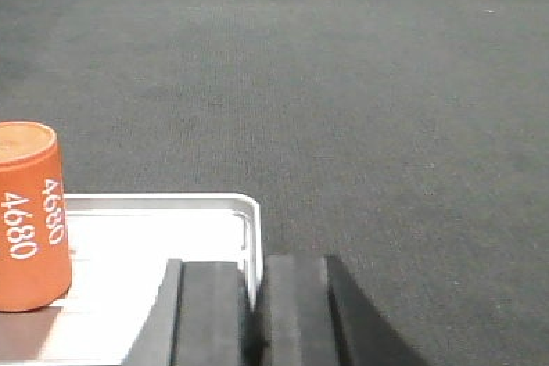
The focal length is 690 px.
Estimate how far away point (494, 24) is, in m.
0.79
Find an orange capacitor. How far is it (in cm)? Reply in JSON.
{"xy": [6, 161], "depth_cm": 29.9}
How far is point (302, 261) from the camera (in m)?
0.11
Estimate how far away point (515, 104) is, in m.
0.57
